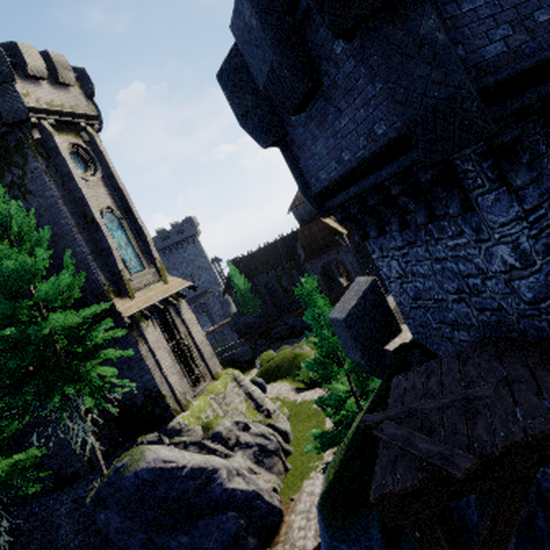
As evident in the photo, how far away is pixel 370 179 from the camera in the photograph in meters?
7.85

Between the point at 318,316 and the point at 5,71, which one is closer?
the point at 318,316

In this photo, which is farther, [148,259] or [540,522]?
[148,259]

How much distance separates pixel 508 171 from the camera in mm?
5855

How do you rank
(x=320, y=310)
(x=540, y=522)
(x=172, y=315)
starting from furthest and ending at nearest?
1. (x=172, y=315)
2. (x=320, y=310)
3. (x=540, y=522)

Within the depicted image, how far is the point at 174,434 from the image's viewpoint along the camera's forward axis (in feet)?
90.0

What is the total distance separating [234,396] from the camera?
1271 inches

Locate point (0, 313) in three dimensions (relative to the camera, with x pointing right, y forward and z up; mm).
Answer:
(-9612, 21232, -1215)

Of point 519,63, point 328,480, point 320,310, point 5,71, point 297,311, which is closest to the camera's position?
point 519,63

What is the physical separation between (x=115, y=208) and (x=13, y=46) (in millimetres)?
9359

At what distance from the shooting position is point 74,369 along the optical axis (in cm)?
2318

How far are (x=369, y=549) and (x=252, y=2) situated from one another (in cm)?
799

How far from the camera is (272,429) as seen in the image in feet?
104

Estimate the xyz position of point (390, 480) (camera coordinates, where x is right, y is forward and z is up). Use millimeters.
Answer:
(1226, 5535, -2097)

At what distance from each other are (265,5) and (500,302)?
17.8 feet

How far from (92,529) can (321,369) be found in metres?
12.0

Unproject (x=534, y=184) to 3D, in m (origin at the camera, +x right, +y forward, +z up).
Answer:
(3.25, 6.04, 1.13)

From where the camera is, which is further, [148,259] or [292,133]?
[148,259]

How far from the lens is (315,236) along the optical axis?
210 ft

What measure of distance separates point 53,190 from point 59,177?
107 centimetres

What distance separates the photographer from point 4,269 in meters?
21.1

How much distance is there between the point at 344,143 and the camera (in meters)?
7.90

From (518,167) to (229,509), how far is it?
21549 millimetres
